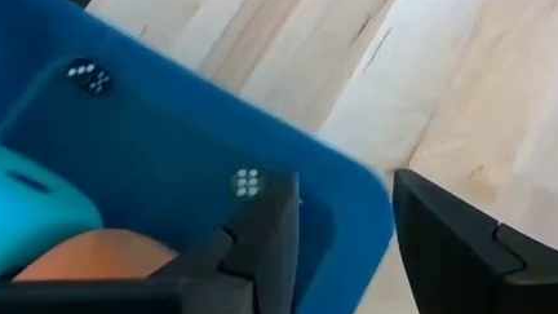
depth reading for the orange-red die at x=97, y=255: 12 cm
Image vertical correction to aim the jaws at the orange-red die at x=97, y=255: down
lateral correction for the orange-red die at x=97, y=255: left 8 cm
